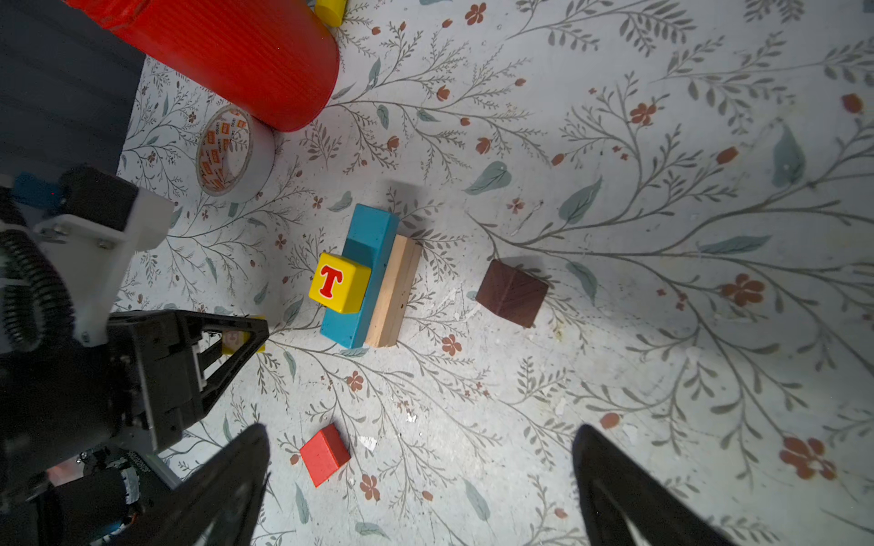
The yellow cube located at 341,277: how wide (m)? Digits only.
0.034
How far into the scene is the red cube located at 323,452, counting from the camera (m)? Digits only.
0.238
